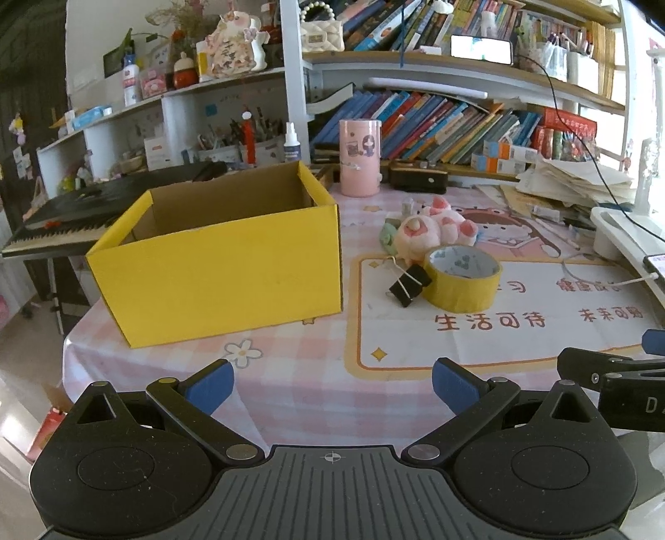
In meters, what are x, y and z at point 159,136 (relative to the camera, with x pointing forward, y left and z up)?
(0.806, 0.567, 0.488)

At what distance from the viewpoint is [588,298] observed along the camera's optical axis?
0.314 metres

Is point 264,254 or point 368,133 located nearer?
point 264,254

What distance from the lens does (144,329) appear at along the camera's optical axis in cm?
27.0

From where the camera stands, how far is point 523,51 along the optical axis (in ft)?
1.666

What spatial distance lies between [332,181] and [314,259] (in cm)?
48.0

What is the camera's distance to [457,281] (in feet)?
0.973

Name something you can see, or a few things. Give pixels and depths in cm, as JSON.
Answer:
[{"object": "yellow box", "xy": [225, 270], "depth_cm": 26.1}, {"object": "table", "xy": [291, 374], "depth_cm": 25.7}]

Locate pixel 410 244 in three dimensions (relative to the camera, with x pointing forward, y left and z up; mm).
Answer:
(354, -89, 49)

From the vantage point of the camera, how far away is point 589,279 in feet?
1.146

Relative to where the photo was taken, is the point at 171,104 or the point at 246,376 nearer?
the point at 246,376

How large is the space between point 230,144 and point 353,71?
17.35 inches

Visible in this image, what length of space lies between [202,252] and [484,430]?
0.794 feet

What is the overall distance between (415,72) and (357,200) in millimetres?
460

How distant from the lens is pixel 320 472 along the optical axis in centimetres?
5.4

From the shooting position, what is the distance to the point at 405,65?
64.6 centimetres

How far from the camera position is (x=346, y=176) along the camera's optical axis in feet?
2.018
